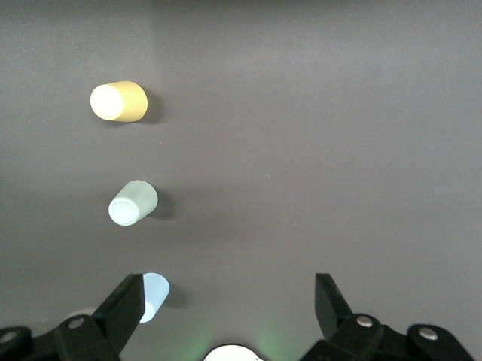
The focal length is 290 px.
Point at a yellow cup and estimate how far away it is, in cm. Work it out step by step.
Location: (121, 101)
Opposite edges: (90, 101), (147, 101)
Apparent size = 147 - 90 = 57 px
Physical size ≈ 10.0 cm
Depth = focal length * physical size / apparent size = 290 * 10.0 / 57 = 50.9 cm
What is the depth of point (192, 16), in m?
0.511
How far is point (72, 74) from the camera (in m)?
0.541
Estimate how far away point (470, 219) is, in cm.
61.3
